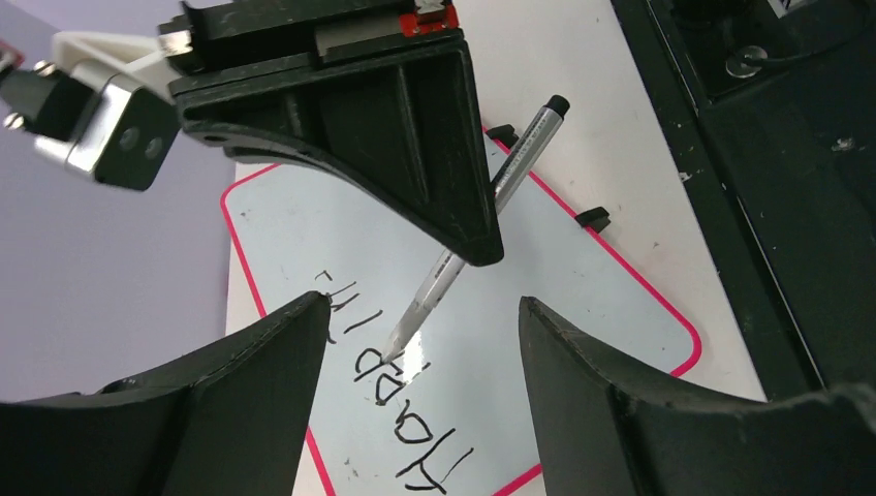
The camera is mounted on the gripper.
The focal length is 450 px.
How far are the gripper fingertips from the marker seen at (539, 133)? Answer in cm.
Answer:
8.6
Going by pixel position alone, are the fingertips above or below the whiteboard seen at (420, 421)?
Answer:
above
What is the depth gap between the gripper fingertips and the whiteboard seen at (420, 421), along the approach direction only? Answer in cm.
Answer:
3.3
